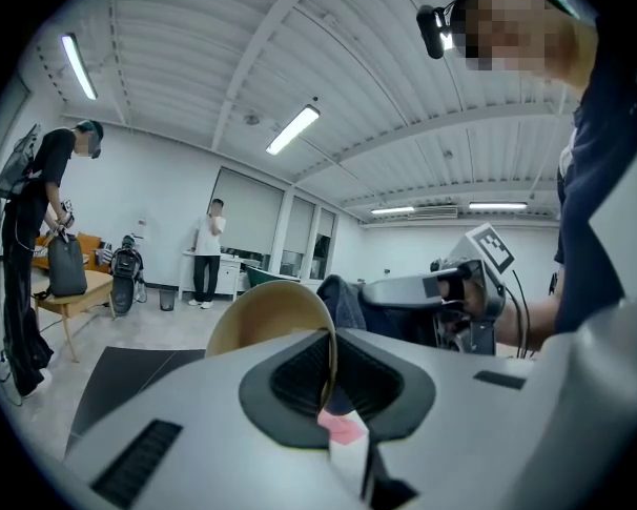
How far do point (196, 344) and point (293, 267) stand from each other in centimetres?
310.8

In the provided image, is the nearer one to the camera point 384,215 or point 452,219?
point 452,219

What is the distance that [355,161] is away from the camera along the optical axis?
2612 mm

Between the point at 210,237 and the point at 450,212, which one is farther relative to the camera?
the point at 450,212

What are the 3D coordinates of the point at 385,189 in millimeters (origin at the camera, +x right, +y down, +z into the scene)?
(1566, -1545, 3408)

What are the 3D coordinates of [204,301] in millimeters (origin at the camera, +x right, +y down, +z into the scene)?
(-1791, 726, 2170)

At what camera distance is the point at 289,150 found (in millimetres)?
2649

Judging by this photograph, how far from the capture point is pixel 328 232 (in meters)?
4.91

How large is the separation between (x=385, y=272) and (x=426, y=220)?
2079 mm

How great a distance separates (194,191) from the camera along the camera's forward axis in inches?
99.17

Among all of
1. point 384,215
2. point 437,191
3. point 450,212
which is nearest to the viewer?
point 437,191

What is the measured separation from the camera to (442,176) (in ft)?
7.58

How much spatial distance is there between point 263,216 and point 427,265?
457.4 cm

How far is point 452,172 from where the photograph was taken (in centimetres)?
210.9

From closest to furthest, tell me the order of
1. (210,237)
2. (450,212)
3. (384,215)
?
(210,237)
(450,212)
(384,215)

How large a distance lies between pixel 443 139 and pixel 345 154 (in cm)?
153.5

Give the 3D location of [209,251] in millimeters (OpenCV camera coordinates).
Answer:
(-1675, -44, 2203)

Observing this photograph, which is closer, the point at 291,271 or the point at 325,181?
the point at 325,181

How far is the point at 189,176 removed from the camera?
2.40 metres

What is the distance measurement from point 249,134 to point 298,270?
10.945 ft

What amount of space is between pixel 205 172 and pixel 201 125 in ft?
3.02

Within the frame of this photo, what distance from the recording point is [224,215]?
3.02m

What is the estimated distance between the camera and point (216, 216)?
2196 millimetres
